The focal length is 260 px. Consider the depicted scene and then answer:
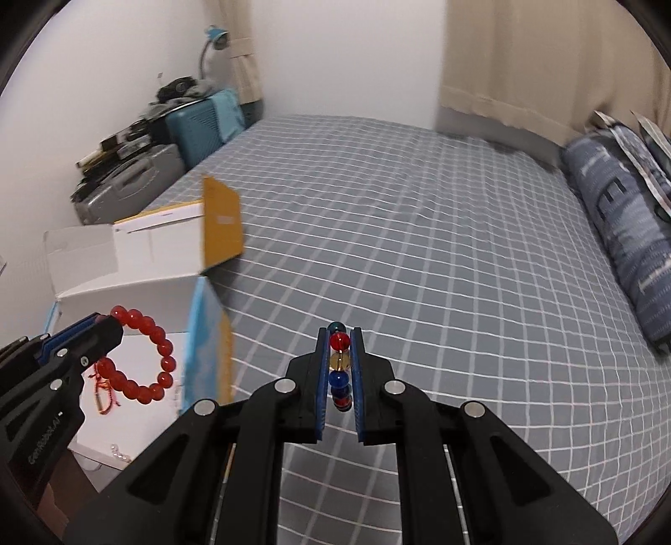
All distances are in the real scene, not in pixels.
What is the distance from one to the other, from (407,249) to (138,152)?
39.14 inches

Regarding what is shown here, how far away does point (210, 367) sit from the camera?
0.247m

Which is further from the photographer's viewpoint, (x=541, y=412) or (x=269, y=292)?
(x=269, y=292)

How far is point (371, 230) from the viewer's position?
0.540 m

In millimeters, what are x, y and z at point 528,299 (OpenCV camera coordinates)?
(357, 51, 402)

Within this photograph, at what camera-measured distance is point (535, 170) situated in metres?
0.739

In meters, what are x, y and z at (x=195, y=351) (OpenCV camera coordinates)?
(-0.146, 0.077, 0.218)

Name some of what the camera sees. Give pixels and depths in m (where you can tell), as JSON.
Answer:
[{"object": "box", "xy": [126, 289], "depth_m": 0.260}, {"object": "multicolour bead bracelet", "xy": [340, 369]}, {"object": "red bracelet", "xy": [141, 356]}]

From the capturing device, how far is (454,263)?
0.471m

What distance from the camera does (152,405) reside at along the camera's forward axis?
0.259 metres

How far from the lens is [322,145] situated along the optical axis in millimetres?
859

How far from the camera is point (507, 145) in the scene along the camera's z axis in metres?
0.832

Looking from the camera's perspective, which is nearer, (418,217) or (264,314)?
(264,314)

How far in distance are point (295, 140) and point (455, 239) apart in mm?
718

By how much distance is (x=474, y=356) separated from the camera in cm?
32.6

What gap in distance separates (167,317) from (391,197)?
1.857ft

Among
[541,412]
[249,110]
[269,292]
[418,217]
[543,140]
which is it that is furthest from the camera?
[249,110]

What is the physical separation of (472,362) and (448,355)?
0.125 feet
